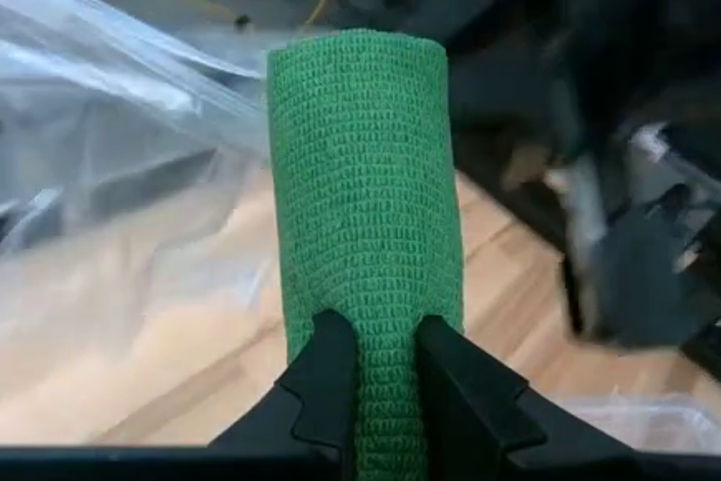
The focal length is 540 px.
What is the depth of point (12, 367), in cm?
30.7
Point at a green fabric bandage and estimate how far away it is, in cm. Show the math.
Location: (358, 110)
Opposite edges: (284, 291), (460, 277)
Apparent size = √((460 - 284)² + (291 - 277)²) = 177 px
Actual size ≈ 3.7 cm
Distance = focal length · actual size / apparent size = 540 · 3.7 / 177 = 11.3 cm
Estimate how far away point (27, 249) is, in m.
0.361
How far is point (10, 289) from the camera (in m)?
0.339
